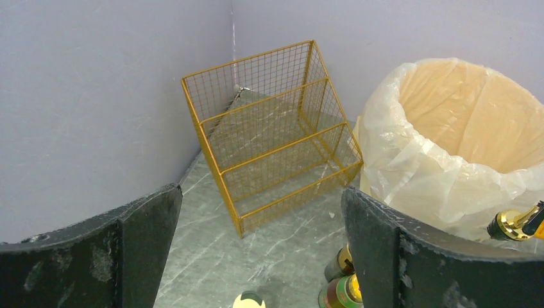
- In the frame, is the gold pourer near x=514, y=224 to the right or to the left of the small bottle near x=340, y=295?
- right
- The gold pourer stays where it is. Does the small bottle need to move up or down in the image to get there?
- up
- moving the gripper 0.02 m forward: do the fingertips end up past the small bottle? True or false?
- true
